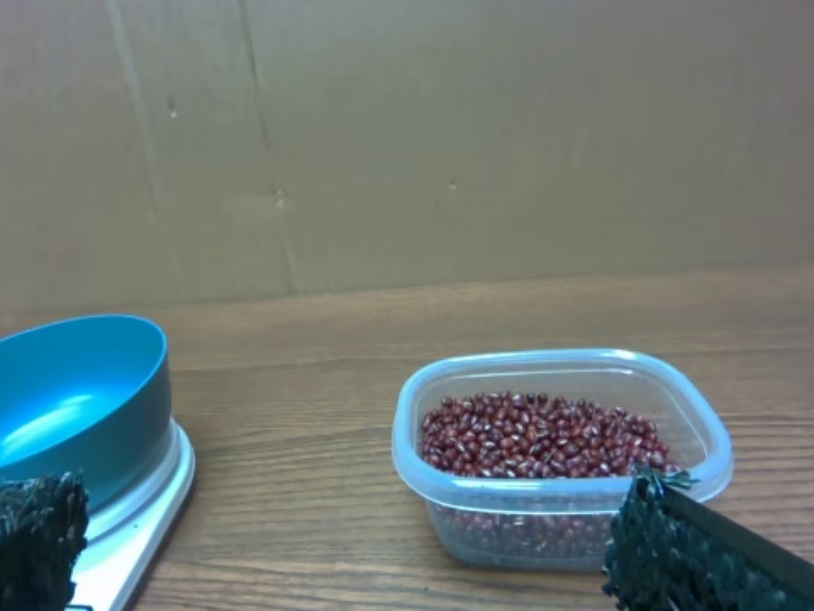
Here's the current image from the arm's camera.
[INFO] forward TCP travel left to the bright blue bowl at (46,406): 26 centimetres
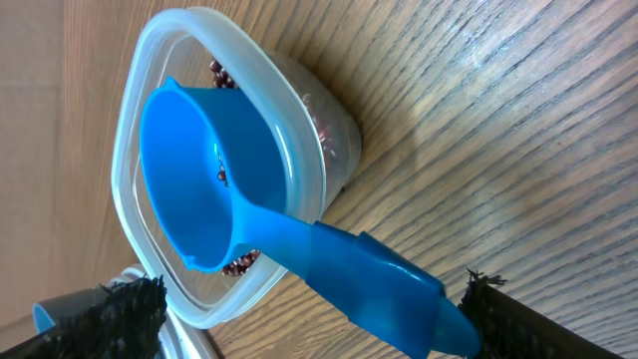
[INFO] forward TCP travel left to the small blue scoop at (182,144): 9 centimetres
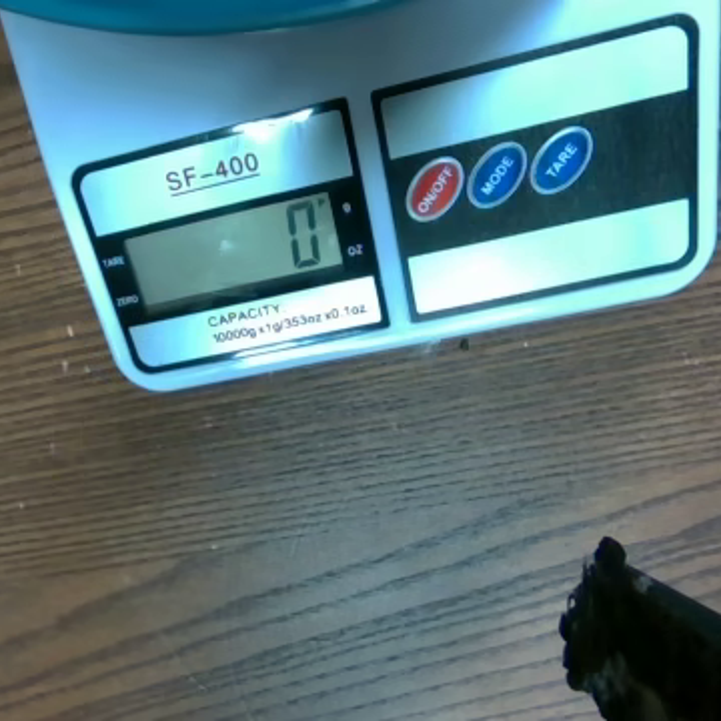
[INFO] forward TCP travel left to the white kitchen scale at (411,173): 8 centimetres
